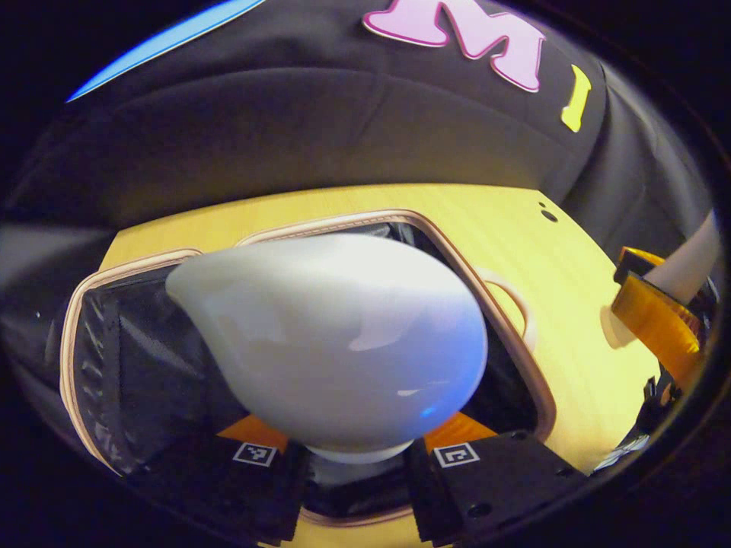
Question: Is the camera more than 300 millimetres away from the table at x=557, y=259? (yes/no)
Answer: Yes.

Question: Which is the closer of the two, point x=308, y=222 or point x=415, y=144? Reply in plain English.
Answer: It's point x=308, y=222.

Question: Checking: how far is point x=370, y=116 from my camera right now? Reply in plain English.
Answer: The depth is 265 millimetres.

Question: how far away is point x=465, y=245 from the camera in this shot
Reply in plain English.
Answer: Point x=465, y=245 sits about 381 millimetres away.

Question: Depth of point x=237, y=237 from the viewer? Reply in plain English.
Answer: Depth: 331 millimetres.

